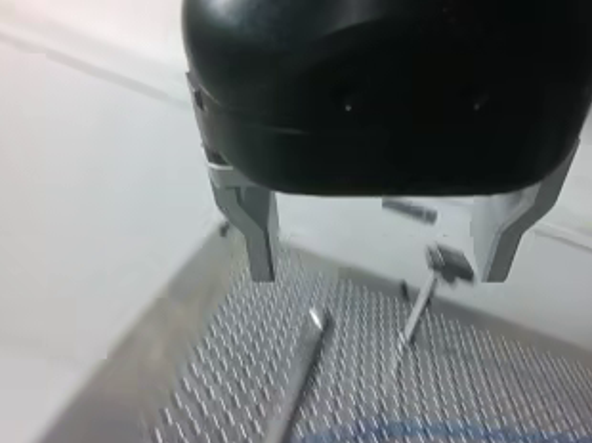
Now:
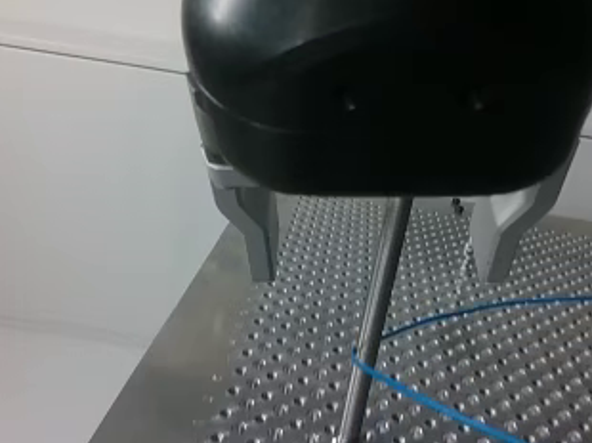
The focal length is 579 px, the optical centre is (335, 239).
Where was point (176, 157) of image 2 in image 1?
[143, 181]
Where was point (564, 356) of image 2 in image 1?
out of view
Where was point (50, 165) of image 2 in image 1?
[13, 166]
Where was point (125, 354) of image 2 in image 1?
[52, 368]
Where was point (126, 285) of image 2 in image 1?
[68, 298]
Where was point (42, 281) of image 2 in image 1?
out of view
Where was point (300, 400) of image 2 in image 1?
out of view
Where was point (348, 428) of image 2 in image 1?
out of view
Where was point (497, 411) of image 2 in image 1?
out of view
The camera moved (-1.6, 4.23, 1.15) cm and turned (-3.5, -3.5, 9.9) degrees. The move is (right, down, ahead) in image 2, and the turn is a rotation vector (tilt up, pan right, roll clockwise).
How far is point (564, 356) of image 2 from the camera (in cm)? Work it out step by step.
Same point in image 1: out of view, so can't triangulate
Estimated depth ≈ 44.4 cm
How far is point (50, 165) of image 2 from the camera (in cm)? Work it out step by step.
Same point in image 1: (13, 166)
Lens distortion: small
Without the rotation = (13, 166) rotated by (3.5, 3.5, -9.9) degrees = (45, 185)
Parallax in y = 185 - 165 = 20 px
Pixels from centre = 185 - 239 = -54 px
Depth = (focal length × move down - pixels from centre × move ahead) / parallax = (579 × 4.23 - (-54) × 1.15) / 20 = (2449.17 - (-62.1)) / 20 = 2511.27 / 20 = 125.6 cm
